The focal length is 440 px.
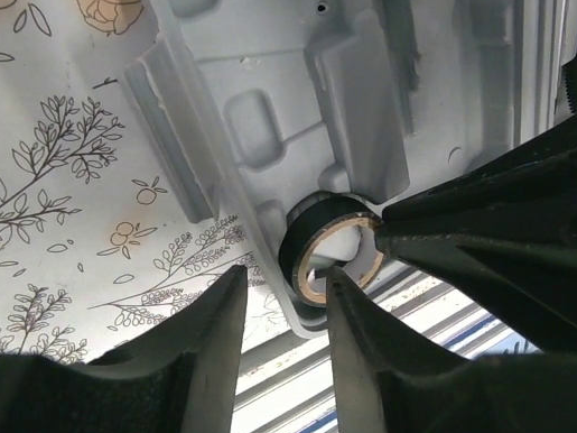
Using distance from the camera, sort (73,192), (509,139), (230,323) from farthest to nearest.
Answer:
(509,139), (73,192), (230,323)

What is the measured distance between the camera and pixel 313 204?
152 millimetres

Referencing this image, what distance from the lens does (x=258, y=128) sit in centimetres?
13.7

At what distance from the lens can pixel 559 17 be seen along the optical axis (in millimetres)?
158

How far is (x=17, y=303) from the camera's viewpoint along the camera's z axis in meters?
0.13

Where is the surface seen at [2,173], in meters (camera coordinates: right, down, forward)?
(-0.077, -0.012, 0.118)

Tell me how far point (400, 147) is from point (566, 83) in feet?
0.33

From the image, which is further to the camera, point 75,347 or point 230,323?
point 75,347

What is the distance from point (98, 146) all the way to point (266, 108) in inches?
2.00

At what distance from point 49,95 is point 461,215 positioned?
4.67 inches

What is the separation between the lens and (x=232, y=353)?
0.365 ft

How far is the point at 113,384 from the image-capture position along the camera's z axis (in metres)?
0.04

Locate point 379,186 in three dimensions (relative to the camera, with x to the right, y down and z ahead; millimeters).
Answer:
(33, -11, 159)

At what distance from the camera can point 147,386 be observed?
48 mm

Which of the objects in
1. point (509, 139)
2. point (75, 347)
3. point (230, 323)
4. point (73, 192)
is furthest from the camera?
point (509, 139)

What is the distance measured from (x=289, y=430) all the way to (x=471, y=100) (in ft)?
0.59

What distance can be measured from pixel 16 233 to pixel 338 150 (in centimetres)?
10.3

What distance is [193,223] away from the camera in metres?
0.15

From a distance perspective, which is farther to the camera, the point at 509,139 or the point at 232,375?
the point at 509,139

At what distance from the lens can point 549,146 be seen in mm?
110

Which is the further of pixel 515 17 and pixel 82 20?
pixel 515 17

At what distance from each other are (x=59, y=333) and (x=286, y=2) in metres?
0.13

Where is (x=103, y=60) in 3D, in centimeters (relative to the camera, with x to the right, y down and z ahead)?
(-5.0, -4.2, 11.8)
